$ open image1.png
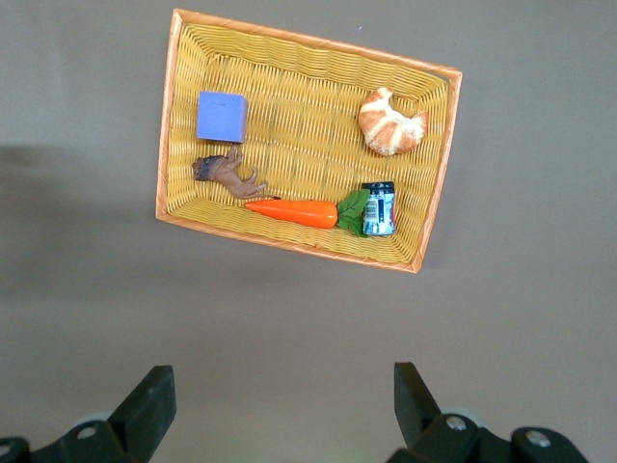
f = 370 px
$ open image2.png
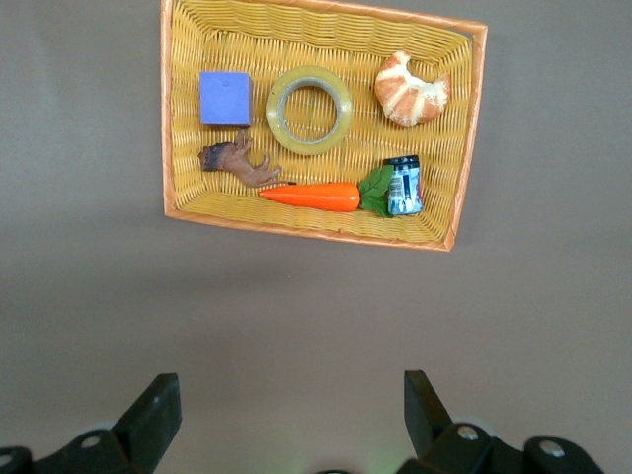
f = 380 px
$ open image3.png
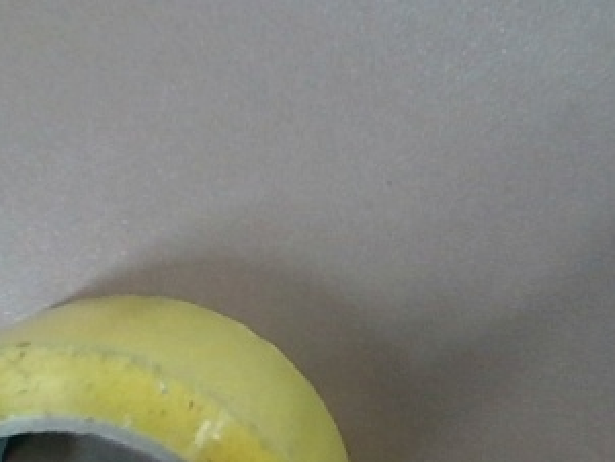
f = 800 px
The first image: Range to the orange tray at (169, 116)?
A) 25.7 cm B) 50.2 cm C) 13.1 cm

B)

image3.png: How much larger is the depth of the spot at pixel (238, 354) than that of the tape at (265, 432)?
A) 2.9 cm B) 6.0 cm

A)

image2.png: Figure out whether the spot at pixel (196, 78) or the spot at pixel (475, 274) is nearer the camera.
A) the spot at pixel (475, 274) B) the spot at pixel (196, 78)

B)

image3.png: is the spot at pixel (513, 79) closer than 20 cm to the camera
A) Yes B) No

A)

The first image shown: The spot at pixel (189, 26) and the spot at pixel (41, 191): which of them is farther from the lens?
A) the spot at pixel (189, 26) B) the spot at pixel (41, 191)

B)

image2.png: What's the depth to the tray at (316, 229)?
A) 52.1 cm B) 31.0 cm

A)

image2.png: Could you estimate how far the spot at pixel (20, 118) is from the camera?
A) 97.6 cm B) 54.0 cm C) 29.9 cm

B)

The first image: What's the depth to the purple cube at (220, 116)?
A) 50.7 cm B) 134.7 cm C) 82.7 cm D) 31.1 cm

A)

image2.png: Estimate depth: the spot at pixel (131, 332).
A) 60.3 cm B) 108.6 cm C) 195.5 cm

A)

